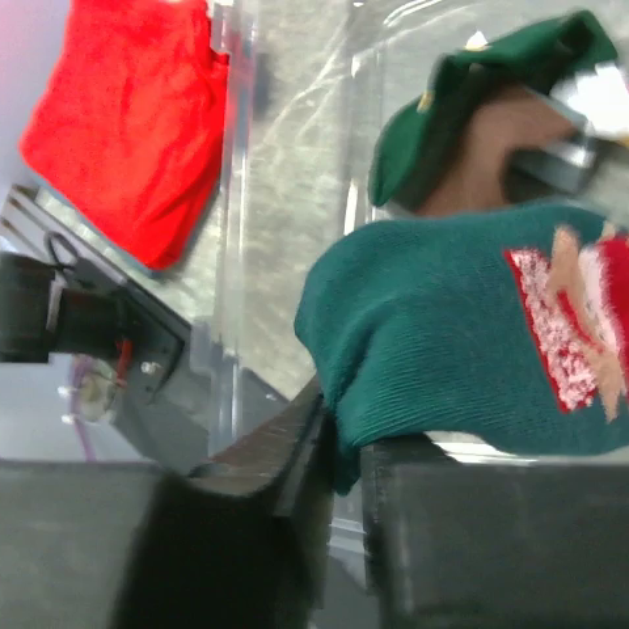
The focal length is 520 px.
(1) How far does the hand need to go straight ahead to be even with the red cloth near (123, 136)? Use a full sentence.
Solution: Along where the gripper points, the separation between its tips and the red cloth near (123, 136) is 34.7cm.
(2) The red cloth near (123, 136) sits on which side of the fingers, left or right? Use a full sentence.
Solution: Relative to my fingers, the red cloth near (123, 136) is on my left.
